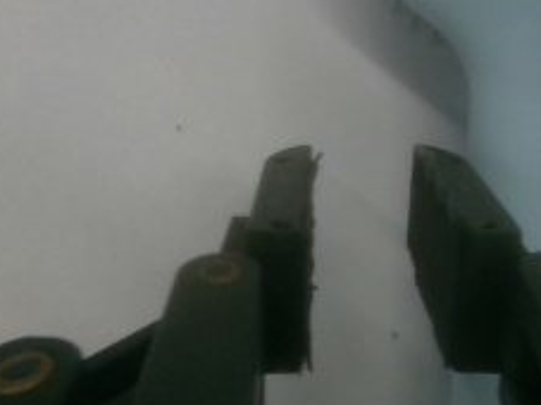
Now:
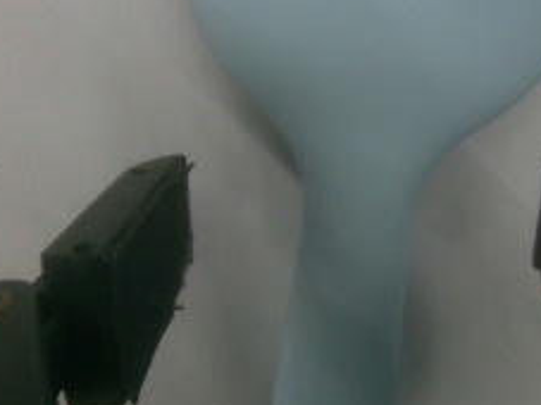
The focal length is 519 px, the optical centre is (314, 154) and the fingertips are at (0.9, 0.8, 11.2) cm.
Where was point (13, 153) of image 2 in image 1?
[200, 109]
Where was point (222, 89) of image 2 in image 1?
[371, 41]
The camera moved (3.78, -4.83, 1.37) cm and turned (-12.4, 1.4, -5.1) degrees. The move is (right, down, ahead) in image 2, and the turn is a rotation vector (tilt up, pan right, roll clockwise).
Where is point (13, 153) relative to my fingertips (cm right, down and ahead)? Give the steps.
Match in image 1: (200, 109)
Lens distortion: small
Corrected for the turn = (200, 109) rotated by (12.4, -1.4, 5.1) degrees = (191, -20)
Disparity in x = 191 - 13 = 178 px
Pixels from centre = 191 - 314 = -123 px
Depth = (focal length · move right - pixels from centre · move ahead) / disparity = (519 · 3.78 - (-123) · 1.37) / 178 = (1961.82 - (-168.51)) / 178 = 2130.33 / 178 = 12.0 cm
Right of the camera = (x - centre x) · depth / focal length = (13 - 314) · 12.0 / 519 = -7.0 cm
Down from the camera = (y - centre y) · depth / focal length = (153 - 154) · 12.0 / 519 = 0.0 cm
From the fingertips = (right, down, depth) - fingertips = (-7.0, 0.0, 12.0) - (0.9, 0.8, 11.2) = (-7.9, -0.8, 0.8) cm
Between the fingers? no
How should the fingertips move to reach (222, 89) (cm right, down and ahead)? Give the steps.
Match in image 1: (371, 41)
Lens distortion: small
Corrected for the turn = (371, 41) rotated by (12.4, -1.4, 5.1) degrees = (378, -78)
Disparity in y = -78 - 89 = -167 px
Pixels from centre = -78 - 154 = -232 px
Depth = (focal length · move down - pixels from centre · move ahead) / disparity = (519 · (-4.83) - (-232) · 1.37) / (-167) = (-2506.77 - (-317.84)) / (-167) = -2188.93 / (-167) = 13.1 cm
Right of the camera = (x - centre x) · depth / focal length = (222 - 314) · 13.1 / 519 = -2.3 cm
Down from the camera = (y - centre y) · depth / focal length = (89 - 154) · 13.1 / 519 = -1.6 cm
From the fingertips = (right, down, depth) - fingertips = (-2.3, -1.6, 13.1) - (0.9, 0.8, 11.2) = (-3.2, -2.4, 1.9) cm
Between the fingers? no
